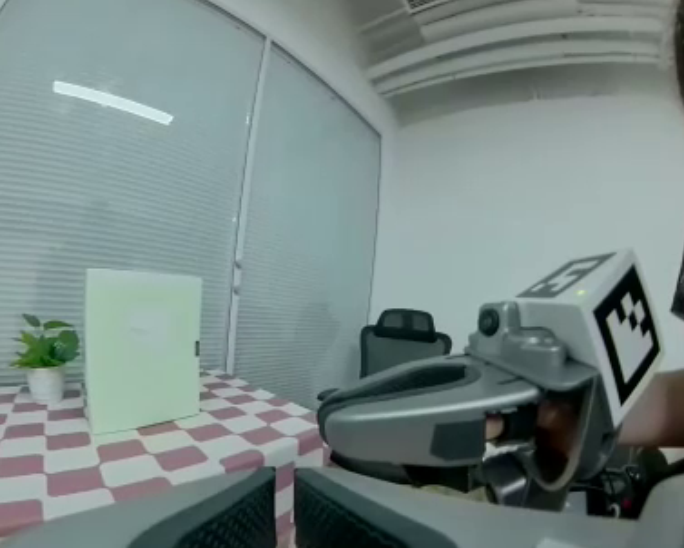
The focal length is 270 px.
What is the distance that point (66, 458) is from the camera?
23.3cm

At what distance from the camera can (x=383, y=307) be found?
6.358 feet

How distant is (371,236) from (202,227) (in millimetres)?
1253

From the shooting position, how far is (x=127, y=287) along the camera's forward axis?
0.424 m

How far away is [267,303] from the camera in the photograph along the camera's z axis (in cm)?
122.0

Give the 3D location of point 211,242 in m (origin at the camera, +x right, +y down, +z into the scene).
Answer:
(-0.504, -0.141, 1.009)

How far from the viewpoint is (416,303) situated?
73.15 inches

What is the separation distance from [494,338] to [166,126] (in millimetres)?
1172

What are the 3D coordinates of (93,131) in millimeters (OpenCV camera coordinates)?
(-760, -521, 650)

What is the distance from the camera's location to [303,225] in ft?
4.704

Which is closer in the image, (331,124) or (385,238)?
(331,124)

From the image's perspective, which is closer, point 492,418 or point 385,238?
point 492,418

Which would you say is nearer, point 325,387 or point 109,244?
point 109,244

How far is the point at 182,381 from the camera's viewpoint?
19.68 inches

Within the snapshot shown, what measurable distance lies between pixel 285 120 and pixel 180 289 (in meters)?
1.173

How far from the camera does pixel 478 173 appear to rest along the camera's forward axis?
6.171 feet

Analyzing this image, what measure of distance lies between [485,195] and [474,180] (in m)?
0.132
